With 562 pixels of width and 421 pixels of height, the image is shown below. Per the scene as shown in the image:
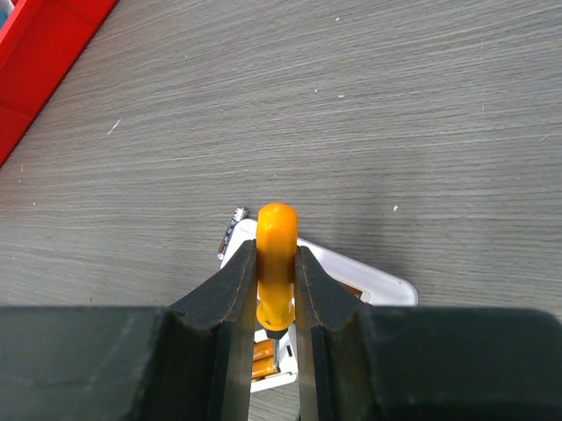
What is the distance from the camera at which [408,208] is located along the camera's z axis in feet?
0.693

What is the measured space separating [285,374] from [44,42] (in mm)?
434

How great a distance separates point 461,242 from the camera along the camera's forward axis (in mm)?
194

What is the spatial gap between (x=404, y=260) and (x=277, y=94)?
160 mm

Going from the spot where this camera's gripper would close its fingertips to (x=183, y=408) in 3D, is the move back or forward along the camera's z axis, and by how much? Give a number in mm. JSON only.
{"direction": "back", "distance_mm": 110}

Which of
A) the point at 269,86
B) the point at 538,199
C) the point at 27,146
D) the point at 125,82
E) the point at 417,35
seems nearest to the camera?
the point at 538,199

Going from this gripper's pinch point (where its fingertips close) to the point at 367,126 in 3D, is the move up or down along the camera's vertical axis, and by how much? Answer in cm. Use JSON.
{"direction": "up", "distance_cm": 7.5}

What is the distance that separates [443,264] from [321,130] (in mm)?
122

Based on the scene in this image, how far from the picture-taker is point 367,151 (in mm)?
230

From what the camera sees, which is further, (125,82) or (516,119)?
(125,82)

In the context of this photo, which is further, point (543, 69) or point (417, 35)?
point (417, 35)

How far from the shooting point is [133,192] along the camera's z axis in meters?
0.334

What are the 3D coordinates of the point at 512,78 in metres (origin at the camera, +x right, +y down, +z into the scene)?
(0.133, -0.076, 0.196)

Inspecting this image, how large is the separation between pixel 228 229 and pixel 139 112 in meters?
0.180

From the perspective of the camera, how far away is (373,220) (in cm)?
22.0

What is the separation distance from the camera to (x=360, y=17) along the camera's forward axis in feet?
0.817

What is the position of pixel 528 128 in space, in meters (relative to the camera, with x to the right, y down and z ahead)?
(0.136, -0.045, 0.188)

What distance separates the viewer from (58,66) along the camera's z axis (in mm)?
415

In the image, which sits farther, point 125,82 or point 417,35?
point 125,82

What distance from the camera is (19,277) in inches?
15.98

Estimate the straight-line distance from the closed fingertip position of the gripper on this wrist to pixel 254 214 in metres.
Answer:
0.117

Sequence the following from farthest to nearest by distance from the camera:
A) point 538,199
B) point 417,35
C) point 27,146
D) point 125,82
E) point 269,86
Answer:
point 27,146 → point 125,82 → point 269,86 → point 417,35 → point 538,199

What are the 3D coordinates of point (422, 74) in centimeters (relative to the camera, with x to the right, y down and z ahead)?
(9.1, -8.7, 22.0)

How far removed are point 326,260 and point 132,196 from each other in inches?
8.56

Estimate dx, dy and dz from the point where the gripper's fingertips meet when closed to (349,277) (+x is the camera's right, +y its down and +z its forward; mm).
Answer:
(43, 22, 53)

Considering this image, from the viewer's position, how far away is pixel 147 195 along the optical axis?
32.5cm

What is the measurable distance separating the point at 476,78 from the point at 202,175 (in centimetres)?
21.2
